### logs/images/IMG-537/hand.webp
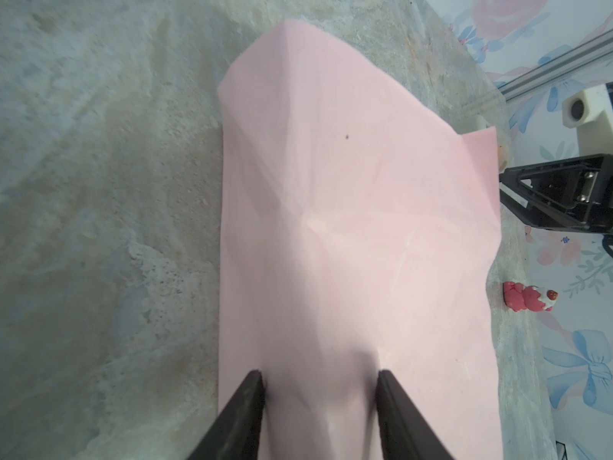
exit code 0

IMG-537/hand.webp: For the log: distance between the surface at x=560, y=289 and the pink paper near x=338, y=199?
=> Around 27.5 in.
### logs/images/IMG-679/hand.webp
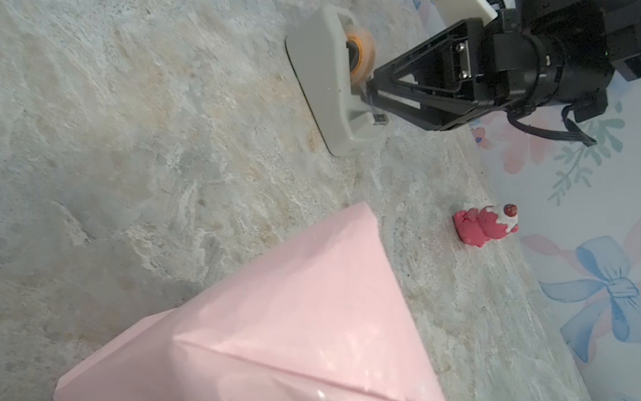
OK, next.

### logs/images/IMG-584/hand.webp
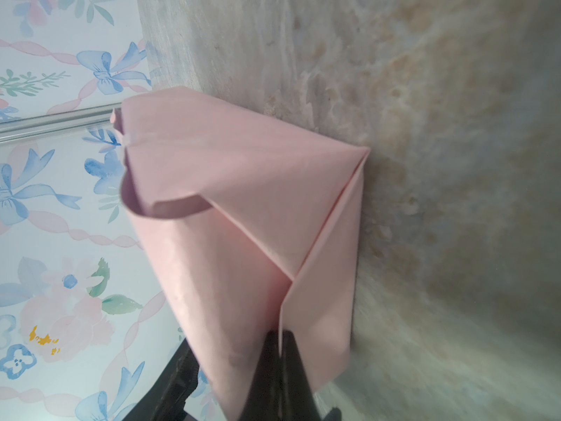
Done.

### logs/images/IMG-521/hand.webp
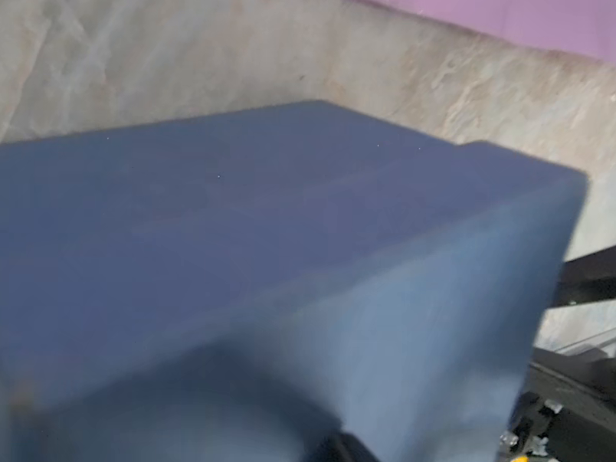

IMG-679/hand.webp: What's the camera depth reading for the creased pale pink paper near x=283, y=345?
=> 3.7 in from the camera.
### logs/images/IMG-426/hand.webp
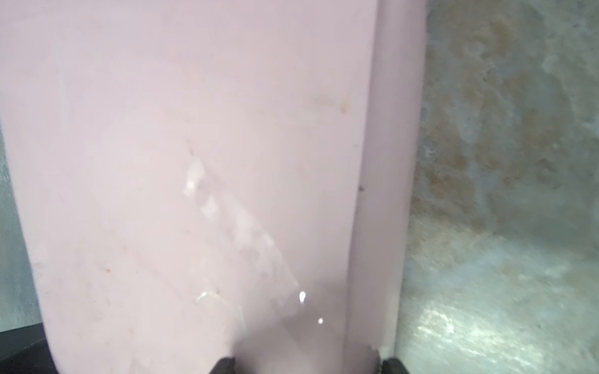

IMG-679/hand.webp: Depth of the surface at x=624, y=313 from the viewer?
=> The surface at x=624, y=313 sits about 24.5 in away.
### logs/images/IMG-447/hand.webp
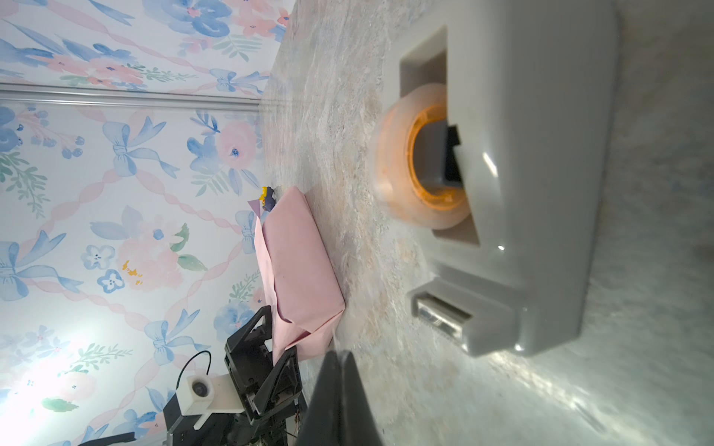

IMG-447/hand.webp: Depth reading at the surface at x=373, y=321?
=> Around 9.5 in.
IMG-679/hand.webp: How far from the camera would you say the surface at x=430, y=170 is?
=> Around 20.1 in.
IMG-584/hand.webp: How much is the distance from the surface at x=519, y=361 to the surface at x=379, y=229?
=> Best guess: 2.1 in.
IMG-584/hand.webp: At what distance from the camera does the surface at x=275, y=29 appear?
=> Approximately 4.4 in.
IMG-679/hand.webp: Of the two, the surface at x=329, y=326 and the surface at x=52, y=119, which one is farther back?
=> the surface at x=52, y=119
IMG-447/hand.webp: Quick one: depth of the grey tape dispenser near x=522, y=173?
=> Roughly 2.8 in.
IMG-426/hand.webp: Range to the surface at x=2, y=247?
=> The camera is 14.6 in from the surface at x=2, y=247.
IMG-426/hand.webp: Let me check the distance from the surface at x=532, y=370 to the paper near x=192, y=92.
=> That's roughly 5.8 in.
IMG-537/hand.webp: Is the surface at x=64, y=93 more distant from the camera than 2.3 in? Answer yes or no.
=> yes
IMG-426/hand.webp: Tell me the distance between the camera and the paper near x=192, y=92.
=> Estimated at 2.9 in.
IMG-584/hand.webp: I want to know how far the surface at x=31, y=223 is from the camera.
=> Its depth is about 22.1 in.
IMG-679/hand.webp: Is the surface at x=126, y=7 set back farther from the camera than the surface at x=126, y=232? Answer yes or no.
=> yes
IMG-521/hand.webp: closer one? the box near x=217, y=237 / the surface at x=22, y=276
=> The surface at x=22, y=276 is in front.
